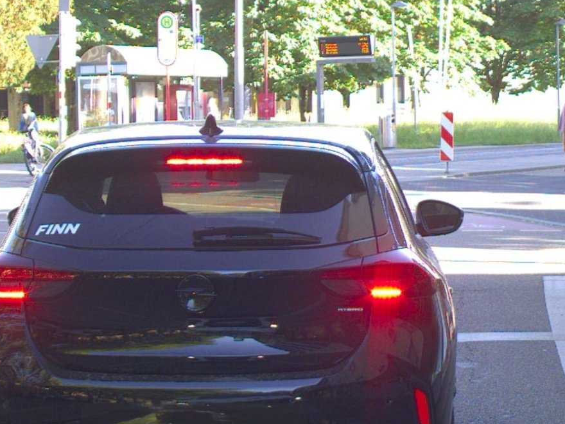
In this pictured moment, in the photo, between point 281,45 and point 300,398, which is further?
point 281,45

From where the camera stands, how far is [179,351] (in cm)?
698

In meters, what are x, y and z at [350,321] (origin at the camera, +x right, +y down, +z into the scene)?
(0.22, 0.34, 6.93)

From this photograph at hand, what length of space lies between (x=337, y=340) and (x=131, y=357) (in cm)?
66

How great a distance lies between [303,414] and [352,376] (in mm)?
218

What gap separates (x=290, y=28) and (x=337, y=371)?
69169 mm

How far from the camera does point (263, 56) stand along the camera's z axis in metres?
76.4

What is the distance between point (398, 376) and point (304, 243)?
0.52m

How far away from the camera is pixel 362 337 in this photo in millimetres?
6871

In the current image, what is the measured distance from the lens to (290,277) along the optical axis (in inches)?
275

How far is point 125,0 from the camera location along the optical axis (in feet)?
252

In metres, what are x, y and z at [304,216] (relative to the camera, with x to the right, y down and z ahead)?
(0.07, 0.02, 7.21)

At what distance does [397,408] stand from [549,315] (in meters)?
9.02

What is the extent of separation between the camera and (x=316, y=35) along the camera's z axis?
76.2 metres

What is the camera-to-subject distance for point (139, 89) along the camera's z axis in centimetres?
5907

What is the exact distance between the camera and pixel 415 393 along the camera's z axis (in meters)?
6.98

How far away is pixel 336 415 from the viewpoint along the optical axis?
7011 millimetres

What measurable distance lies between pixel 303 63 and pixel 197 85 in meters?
13.1

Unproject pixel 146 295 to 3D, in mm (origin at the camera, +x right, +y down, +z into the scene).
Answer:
(-431, 263, 6976)
